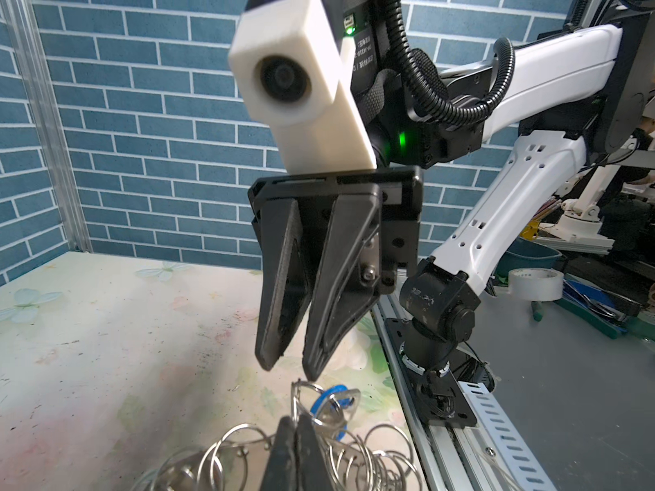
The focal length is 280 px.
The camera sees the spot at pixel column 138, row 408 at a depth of 29.0 centimetres.
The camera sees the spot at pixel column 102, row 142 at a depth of 57.4 centimetres.
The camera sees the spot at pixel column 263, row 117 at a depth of 10.7 centimetres.
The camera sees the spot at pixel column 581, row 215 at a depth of 112.7 centimetres.
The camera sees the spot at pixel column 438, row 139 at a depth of 23.1 centimetres.
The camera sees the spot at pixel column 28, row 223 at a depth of 51.2 centimetres.
